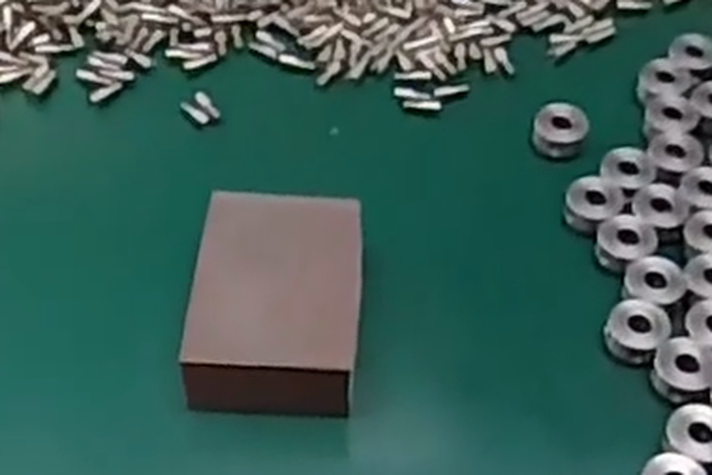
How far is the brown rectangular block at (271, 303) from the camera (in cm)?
36.4
